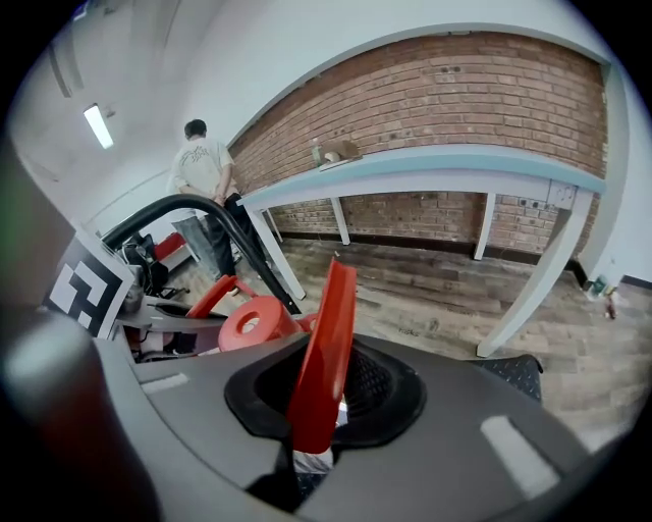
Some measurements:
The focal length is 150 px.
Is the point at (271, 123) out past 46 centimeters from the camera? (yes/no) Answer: yes
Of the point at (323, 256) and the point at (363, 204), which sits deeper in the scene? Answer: the point at (323, 256)
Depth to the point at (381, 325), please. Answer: roughly 74.5 centimeters
